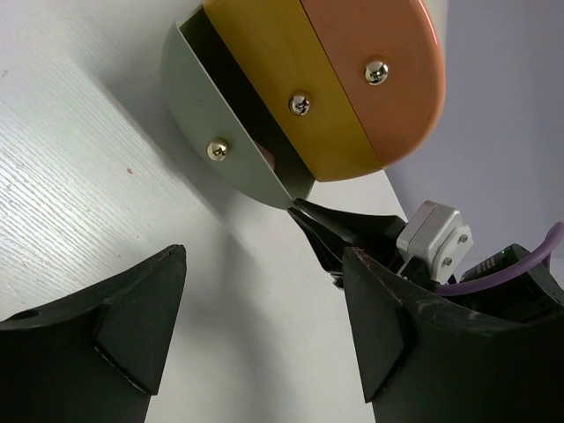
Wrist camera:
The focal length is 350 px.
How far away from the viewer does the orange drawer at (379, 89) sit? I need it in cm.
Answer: Approx. 29 cm
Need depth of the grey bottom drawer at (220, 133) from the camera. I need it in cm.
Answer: Approx. 33 cm
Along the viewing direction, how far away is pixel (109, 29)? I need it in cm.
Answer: Approx. 32 cm
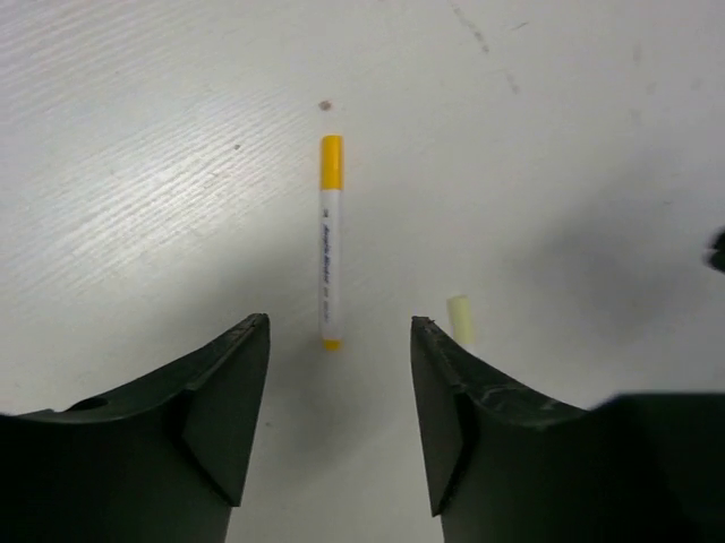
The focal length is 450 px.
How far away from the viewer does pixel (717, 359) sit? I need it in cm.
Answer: Approx. 36 cm
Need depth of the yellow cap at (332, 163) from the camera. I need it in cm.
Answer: Approx. 25 cm
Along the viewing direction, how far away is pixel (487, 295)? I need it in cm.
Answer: Approx. 29 cm
